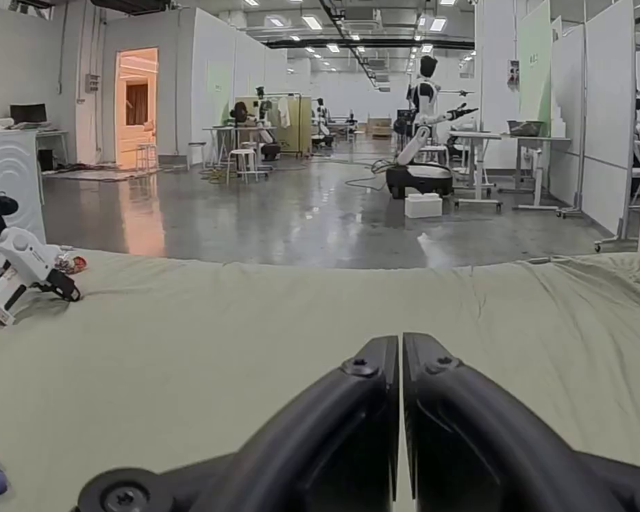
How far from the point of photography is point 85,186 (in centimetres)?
526.8

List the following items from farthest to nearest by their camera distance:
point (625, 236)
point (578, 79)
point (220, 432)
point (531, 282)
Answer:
point (578, 79), point (625, 236), point (531, 282), point (220, 432)

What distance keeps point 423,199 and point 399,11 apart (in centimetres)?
547.7

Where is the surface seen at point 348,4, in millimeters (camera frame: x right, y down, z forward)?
(391, -5127, 6874)

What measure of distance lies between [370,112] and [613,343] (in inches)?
273.94

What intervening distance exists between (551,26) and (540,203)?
177.4 cm

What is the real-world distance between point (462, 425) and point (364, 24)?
8.17 metres

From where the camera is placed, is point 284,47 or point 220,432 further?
point 284,47

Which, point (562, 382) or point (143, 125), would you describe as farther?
point (143, 125)

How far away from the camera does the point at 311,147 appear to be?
703.1 centimetres

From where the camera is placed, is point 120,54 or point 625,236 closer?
point 625,236

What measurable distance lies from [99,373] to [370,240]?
7.959 ft

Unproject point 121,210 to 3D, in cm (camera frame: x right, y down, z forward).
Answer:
(-217.2, -38.3, 395.5)

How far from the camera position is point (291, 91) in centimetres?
707.1

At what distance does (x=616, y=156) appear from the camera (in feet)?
6.90

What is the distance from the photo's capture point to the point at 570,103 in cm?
289.9

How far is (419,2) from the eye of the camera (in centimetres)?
634.0

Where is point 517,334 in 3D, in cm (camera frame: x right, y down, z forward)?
(33.4, 15.2, 62.1)

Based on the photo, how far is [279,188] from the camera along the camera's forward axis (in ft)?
16.17

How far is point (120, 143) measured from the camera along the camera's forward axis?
22.531 feet

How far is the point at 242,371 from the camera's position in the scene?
0.60m

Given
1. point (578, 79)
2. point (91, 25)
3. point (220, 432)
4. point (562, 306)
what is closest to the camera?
point (220, 432)

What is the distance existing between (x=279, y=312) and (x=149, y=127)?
7306mm
